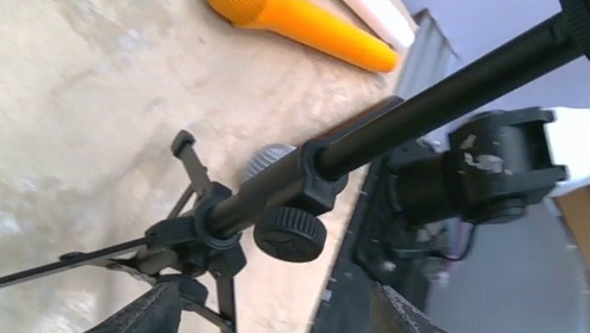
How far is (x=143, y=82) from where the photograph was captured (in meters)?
0.341

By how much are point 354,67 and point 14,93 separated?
336 millimetres

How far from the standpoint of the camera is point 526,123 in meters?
0.402

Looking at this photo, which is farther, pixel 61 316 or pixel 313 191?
pixel 61 316

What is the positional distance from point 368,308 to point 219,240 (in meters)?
0.282

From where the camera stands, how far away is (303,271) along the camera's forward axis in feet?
1.302

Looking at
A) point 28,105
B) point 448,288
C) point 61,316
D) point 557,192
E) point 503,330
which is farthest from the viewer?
point 503,330

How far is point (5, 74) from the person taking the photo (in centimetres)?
27.8

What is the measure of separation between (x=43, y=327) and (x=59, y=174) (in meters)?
0.082

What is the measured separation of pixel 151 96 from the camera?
0.342 m

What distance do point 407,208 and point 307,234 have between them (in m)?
0.349

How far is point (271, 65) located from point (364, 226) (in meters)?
0.161

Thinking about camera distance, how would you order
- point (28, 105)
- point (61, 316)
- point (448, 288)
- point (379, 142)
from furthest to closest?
1. point (448, 288)
2. point (28, 105)
3. point (61, 316)
4. point (379, 142)

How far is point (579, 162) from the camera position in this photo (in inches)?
15.06

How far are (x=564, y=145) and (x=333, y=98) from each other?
20.3cm

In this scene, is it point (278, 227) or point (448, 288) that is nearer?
point (278, 227)

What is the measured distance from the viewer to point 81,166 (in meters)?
0.293

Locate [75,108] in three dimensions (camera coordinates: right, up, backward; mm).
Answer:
(-127, 33, -301)

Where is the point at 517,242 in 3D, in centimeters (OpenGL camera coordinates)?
(30.7, -10.5, -69.3)

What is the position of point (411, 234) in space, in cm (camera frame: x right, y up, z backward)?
(11.3, -6.6, -49.1)

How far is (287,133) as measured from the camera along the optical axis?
0.429m

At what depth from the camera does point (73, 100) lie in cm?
30.2

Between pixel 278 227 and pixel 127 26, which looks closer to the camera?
pixel 278 227
